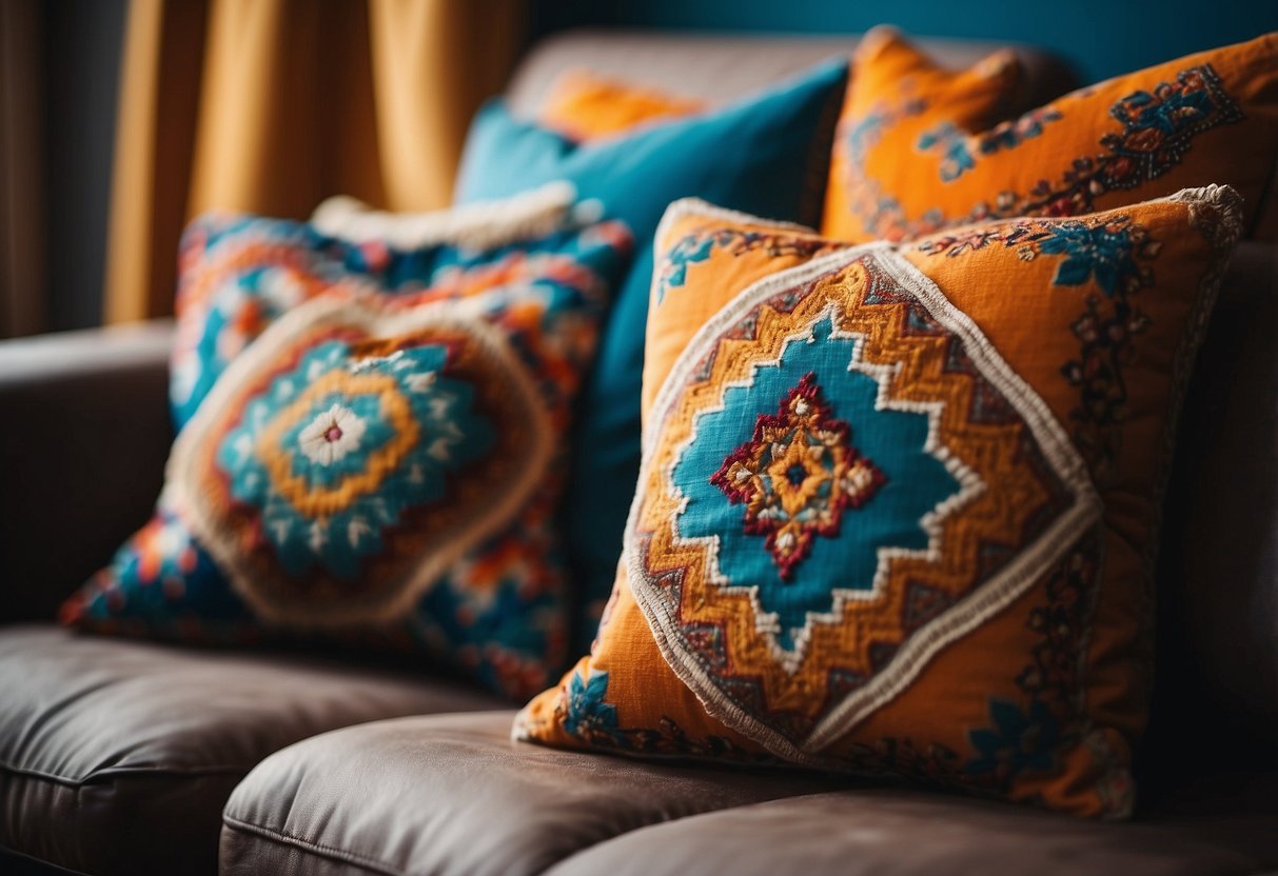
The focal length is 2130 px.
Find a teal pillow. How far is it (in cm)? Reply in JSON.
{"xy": [641, 194], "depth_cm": 182.0}
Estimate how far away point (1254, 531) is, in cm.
144.5
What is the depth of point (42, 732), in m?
1.587
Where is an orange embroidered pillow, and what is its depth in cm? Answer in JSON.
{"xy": [904, 498], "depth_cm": 137.9}
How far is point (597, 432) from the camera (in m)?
1.744
